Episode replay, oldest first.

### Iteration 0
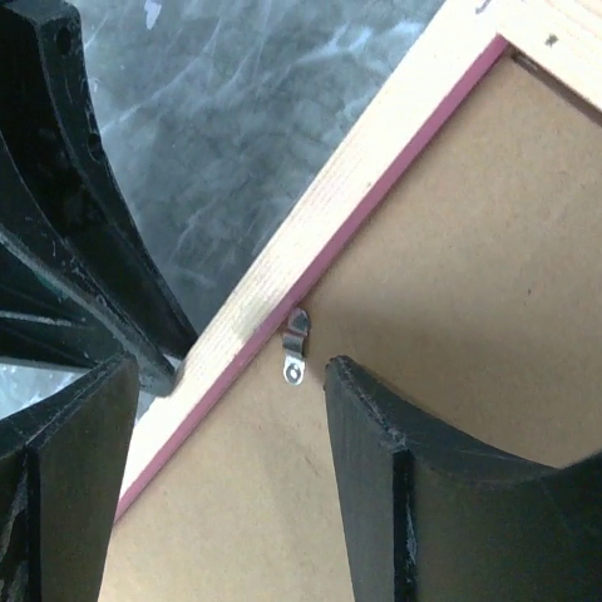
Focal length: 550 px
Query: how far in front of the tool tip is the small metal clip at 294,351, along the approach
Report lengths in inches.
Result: 0.5 in

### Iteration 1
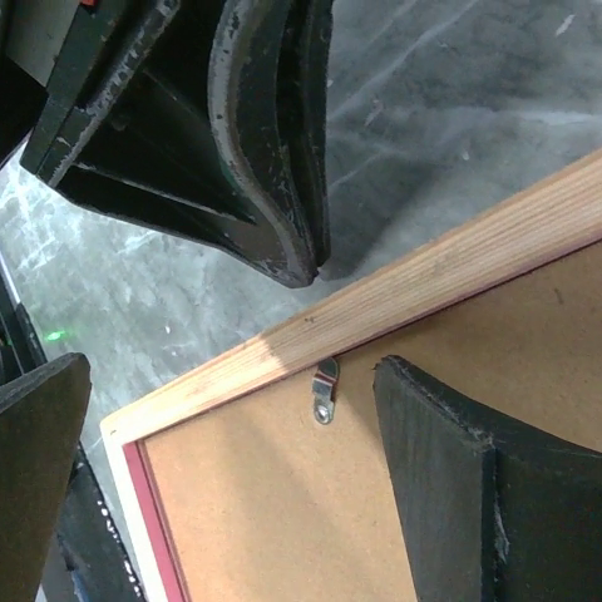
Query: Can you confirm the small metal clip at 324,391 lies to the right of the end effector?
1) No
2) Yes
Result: 2

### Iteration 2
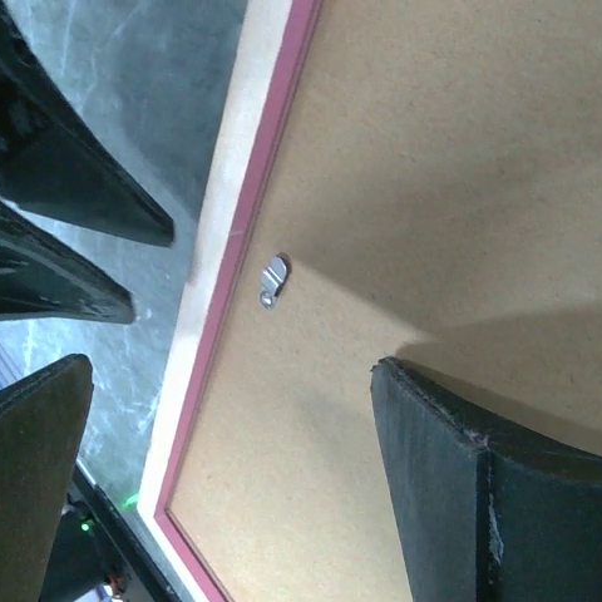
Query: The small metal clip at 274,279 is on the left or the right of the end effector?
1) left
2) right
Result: 2
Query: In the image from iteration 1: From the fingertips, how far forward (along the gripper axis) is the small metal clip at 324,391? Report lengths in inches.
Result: 0.2 in
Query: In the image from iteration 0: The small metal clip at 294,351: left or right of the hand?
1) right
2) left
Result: 1
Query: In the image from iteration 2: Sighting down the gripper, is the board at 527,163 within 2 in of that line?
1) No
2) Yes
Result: 1
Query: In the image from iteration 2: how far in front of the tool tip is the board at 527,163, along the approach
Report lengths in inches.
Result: 0.4 in
